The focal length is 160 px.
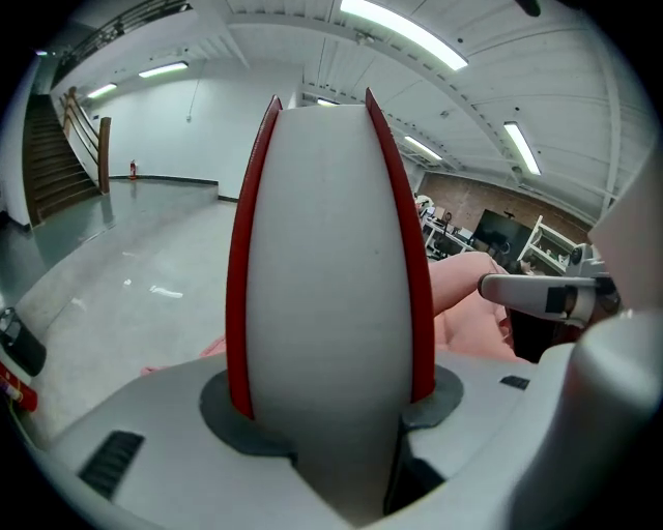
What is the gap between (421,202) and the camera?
2747 mm

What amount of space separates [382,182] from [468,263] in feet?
1.720

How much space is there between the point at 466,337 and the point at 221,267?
5.282ft

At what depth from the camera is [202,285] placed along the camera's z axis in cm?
99.0

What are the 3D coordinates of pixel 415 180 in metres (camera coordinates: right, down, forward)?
(3.217, -3.188, 5.161)

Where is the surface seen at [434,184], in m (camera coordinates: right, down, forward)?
(3.607, -2.780, 4.579)

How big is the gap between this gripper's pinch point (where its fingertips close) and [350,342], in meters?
0.067

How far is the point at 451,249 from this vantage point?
318.1 centimetres

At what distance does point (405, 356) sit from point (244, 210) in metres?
0.081

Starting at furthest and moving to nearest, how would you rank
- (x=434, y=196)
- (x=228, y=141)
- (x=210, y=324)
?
1. (x=434, y=196)
2. (x=228, y=141)
3. (x=210, y=324)

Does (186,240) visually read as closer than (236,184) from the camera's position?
Yes

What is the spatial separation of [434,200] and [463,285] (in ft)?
18.592

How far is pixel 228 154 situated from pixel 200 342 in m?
3.179

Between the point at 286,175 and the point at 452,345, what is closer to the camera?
the point at 286,175

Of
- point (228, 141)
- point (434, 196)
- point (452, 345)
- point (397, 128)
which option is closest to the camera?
point (452, 345)

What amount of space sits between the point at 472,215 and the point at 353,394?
5.329 meters

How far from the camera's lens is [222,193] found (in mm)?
2586

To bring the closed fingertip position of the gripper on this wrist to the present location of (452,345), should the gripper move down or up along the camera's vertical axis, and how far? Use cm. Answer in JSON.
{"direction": "down", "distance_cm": 15.8}

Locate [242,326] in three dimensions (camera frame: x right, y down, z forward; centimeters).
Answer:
(-3.3, 2.3, 5.1)

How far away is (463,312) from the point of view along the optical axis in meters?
0.330

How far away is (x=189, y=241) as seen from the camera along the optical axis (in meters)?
1.320

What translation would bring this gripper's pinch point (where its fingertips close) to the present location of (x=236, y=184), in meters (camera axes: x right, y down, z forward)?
(-1.859, -1.592, 2.470)

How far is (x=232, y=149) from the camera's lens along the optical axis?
2.227 metres

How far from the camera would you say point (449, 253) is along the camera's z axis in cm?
320.9

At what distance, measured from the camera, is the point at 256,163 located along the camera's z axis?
0.056m

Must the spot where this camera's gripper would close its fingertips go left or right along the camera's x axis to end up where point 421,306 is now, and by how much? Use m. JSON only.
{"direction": "right", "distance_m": 0.024}
